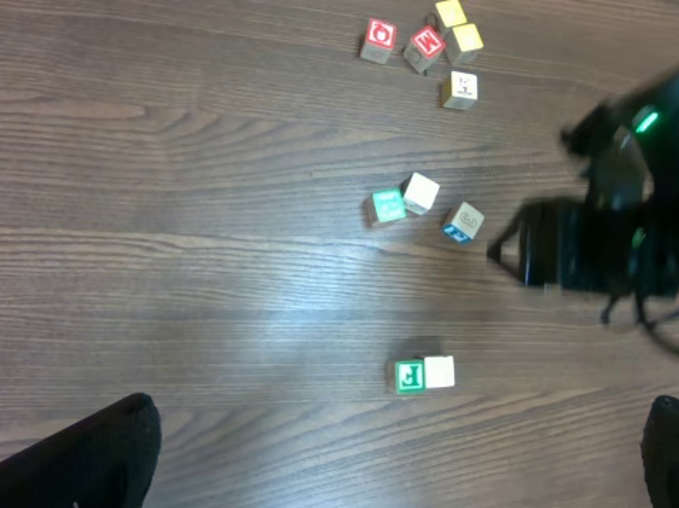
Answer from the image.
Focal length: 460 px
Tool tip moves 19 centimetres along its heading. Still short of the pale block at [464, 221] afterwards? True or false? Answer: true
Please tell me the depth of the green block at [410, 369] as seen from the camera. I need it in cm. A rough figure will do. Number only. Answer: 45
Are my fingertips within 17 centimetres of the whitish block at [419, 189]? True or false? Answer: false
By how much, and which way, is the pale block at [464, 221] off to the side of the gripper? I need it in cm. A rough figure will do. Answer: right by 7
Camera view: the green block at [410, 369] left or right of the gripper? Answer: right
